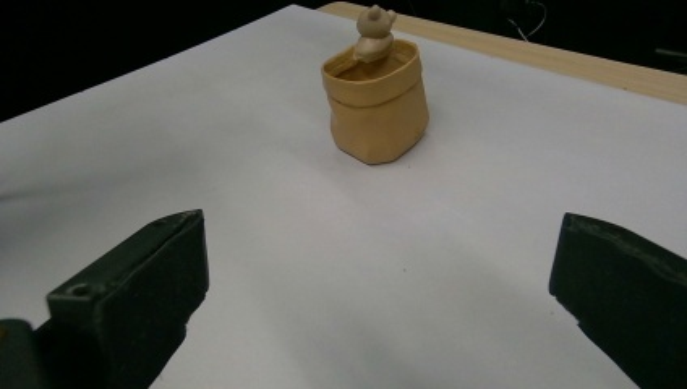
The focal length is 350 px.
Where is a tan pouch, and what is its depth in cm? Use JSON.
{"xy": [375, 89], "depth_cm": 24.5}
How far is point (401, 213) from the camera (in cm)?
25.5
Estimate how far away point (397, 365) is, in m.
0.18
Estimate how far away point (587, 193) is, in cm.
24.2
